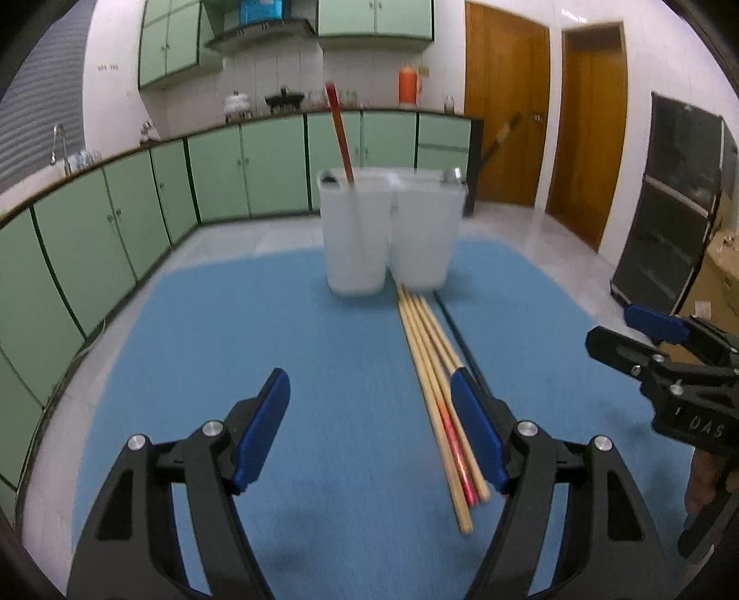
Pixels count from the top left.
Kindly provide the distance between the point at (426, 410) and the blue mat @ (231, 369). Tell me briefly. Answer: roughly 168 mm
How do the blue mat @ (231, 369) and the point at (310, 507) compare, which is closer to the camera? Answer in a sentence. Answer: The nearer one is the point at (310, 507).
In this picture, how far from the camera is the point at (309, 221)? Answer in a sentence. Answer: It's roughly 1910 mm from the lens.
What's the as-the-crow-flies distance from the point at (357, 271) to the point at (377, 232)? Tell me briefly. Answer: 49 mm or so.
Identify whichever of the point at (446, 87) and the point at (426, 410) lies farther from the camera. Answer in a sentence. Answer: The point at (446, 87) is further away.
